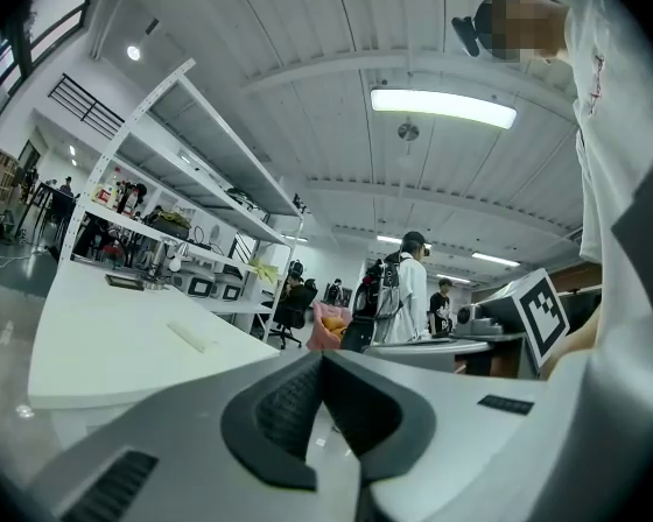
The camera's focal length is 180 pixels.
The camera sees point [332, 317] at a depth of 2.000 m.
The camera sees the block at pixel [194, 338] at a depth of 0.386 m.
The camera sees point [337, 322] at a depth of 1.964 m.
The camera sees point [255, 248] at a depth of 2.311 m.
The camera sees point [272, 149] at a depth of 2.212 m.
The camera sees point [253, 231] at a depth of 1.839 m.
